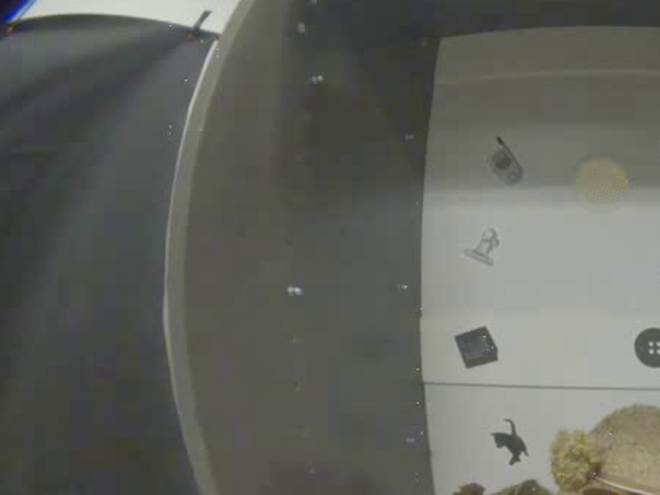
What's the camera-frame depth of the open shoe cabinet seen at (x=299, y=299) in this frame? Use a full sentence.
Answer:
The open shoe cabinet seen at (x=299, y=299) appears at a camera distance of 31.3 centimeters.
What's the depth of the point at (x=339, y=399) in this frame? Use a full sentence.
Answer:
The point at (x=339, y=399) appears at a camera distance of 33.6 centimeters.
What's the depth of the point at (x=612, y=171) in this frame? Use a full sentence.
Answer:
The point at (x=612, y=171) appears at a camera distance of 40.0 centimeters.
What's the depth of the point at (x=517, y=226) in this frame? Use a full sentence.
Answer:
The point at (x=517, y=226) appears at a camera distance of 43.9 centimeters.
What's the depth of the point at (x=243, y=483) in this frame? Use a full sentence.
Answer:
The point at (x=243, y=483) appears at a camera distance of 23.9 centimeters.
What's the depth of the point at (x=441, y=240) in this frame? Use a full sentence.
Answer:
The point at (x=441, y=240) appears at a camera distance of 47.7 centimeters.
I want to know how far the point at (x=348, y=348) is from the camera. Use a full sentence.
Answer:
Seen from the camera, the point at (x=348, y=348) lies at a depth of 35.7 centimeters.
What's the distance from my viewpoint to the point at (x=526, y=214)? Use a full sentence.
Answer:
The point at (x=526, y=214) has a depth from the camera of 43.7 centimeters.
